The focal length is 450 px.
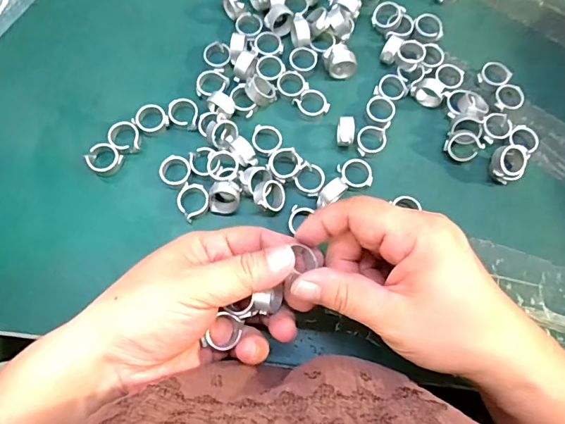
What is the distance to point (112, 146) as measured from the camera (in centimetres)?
30.3

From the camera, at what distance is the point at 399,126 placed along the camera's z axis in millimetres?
325

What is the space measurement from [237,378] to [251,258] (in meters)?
0.065

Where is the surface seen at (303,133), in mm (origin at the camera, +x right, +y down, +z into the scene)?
(15, -57, 323)

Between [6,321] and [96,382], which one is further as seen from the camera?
[6,321]

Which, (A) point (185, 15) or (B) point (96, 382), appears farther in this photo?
(A) point (185, 15)

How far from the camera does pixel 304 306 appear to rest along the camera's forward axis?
9.46 inches

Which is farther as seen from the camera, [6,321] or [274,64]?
[274,64]

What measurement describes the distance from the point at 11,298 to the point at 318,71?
0.260m

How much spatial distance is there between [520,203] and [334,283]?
175 mm

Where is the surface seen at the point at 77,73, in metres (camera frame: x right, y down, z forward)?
(-0.151, -0.102, 0.329)

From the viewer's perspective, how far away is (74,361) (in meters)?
0.207

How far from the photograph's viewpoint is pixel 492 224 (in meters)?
0.307

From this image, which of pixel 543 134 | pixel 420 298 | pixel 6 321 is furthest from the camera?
pixel 543 134

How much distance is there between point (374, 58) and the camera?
342 mm

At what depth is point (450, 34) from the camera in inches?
13.79

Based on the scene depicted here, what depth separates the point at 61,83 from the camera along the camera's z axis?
0.326 metres

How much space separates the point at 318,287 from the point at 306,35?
200 mm

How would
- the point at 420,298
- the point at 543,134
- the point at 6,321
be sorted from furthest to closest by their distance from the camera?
the point at 543,134 > the point at 6,321 > the point at 420,298

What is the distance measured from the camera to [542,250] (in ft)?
0.995

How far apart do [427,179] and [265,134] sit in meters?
0.119

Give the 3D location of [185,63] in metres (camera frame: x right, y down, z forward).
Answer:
(-0.072, -0.111, 0.332)

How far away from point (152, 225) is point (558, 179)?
287 mm
